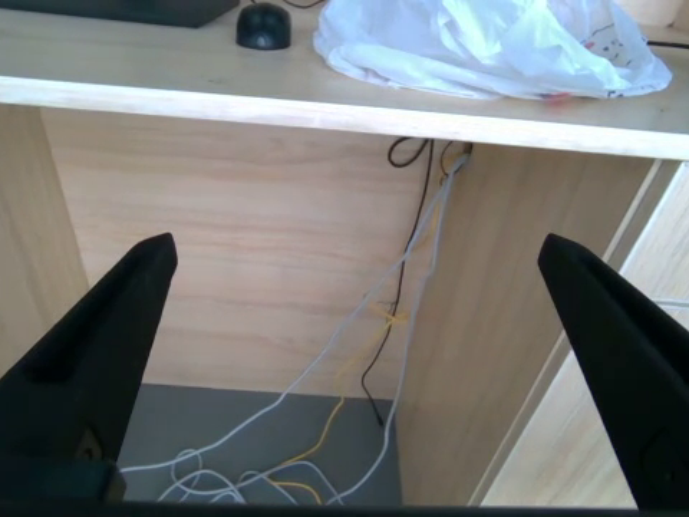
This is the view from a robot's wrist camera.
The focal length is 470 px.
### i need the depth for the point at [480, 194]
Measure in inches. Number only.
27.6

### how far is the point at [287, 335] from the point at [122, 168] in real life
Measure in inches. Number only.
19.7

### i need the depth for the point at [213, 112]
Measure in inches. Number only.
12.4

